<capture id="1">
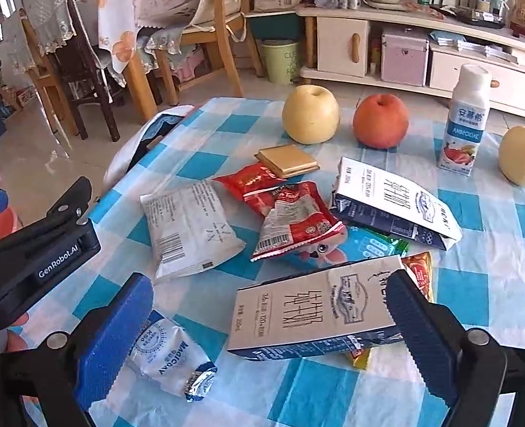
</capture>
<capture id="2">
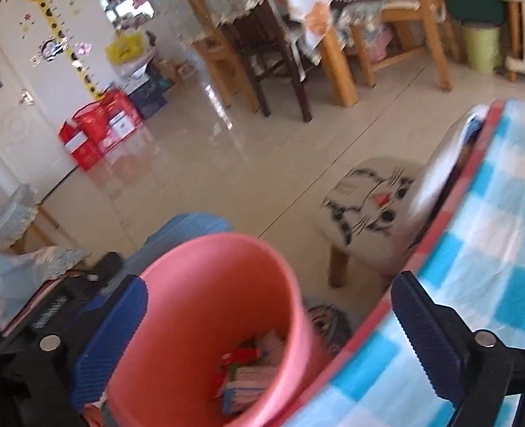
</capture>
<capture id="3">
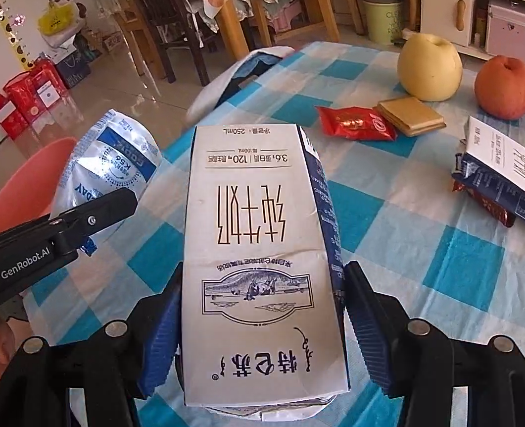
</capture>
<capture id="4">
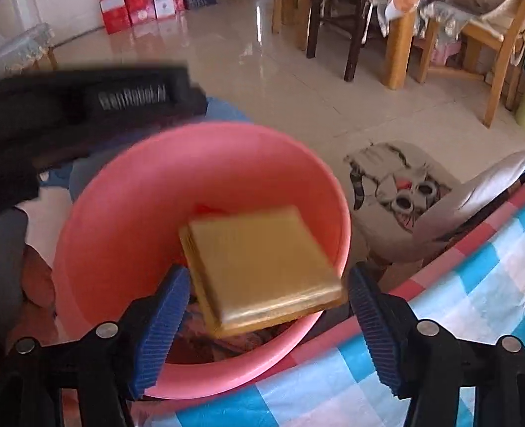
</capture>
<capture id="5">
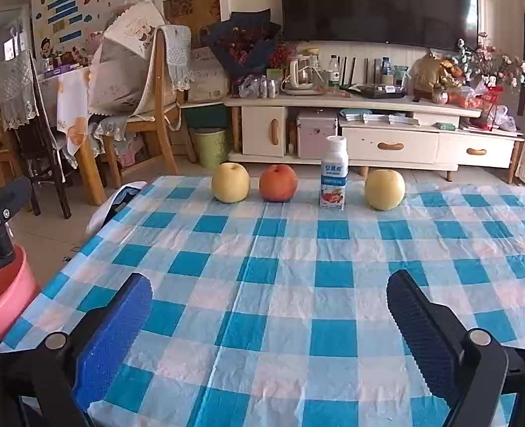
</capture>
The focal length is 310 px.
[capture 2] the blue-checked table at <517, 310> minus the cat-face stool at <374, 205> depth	-39.5cm
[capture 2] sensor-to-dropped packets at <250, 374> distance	34.9cm
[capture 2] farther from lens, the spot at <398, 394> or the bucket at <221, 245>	the bucket at <221, 245>
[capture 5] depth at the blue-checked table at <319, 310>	37.5cm
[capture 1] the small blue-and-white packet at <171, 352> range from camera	21.8cm
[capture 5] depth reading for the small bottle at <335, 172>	54.2cm
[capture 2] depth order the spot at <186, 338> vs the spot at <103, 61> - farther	the spot at <103, 61>
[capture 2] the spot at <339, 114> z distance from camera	135.5cm
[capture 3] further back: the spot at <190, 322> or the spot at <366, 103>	the spot at <366, 103>
